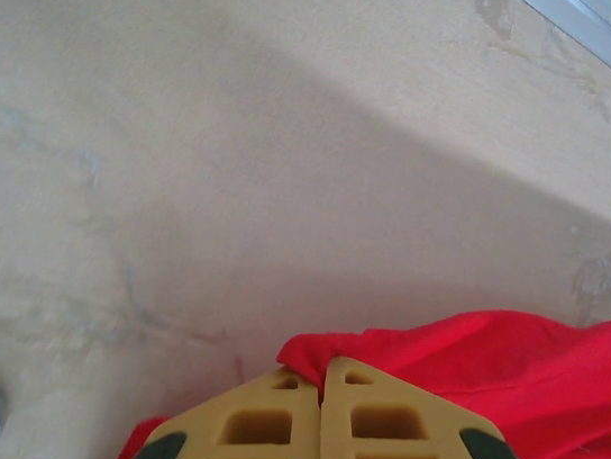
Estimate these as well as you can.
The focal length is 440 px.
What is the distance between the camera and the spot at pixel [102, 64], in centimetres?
18.4

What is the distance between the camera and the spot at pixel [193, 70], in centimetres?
19.6

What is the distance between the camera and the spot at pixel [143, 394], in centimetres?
19.0

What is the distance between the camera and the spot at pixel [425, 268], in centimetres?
23.8

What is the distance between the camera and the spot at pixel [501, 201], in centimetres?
25.6

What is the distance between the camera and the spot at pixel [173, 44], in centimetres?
19.3

